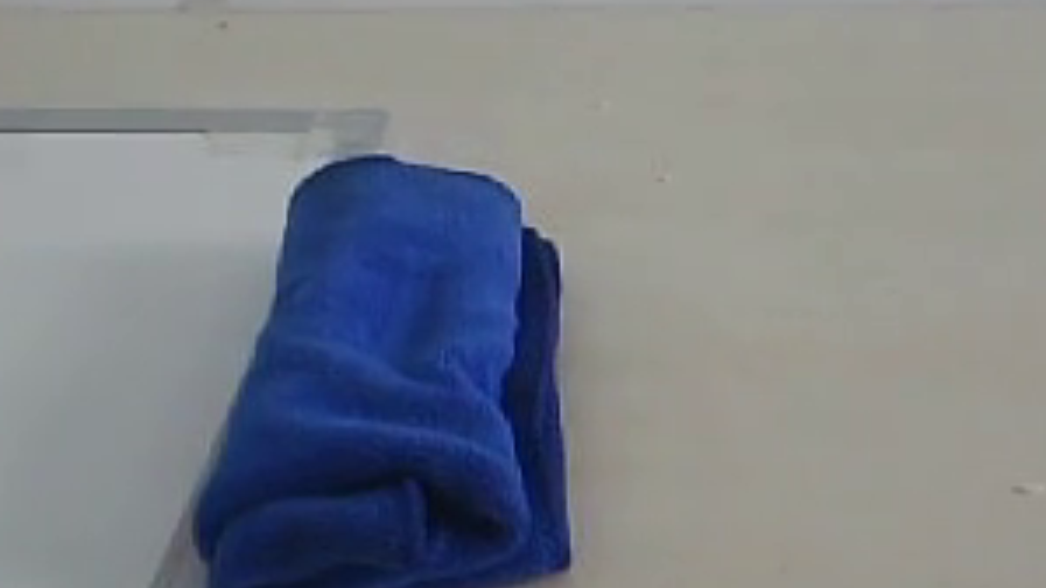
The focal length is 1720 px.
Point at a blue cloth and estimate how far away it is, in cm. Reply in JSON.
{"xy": [390, 463], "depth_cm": 37.9}
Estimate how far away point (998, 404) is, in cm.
44.8
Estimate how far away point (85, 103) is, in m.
0.60
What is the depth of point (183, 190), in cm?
54.9
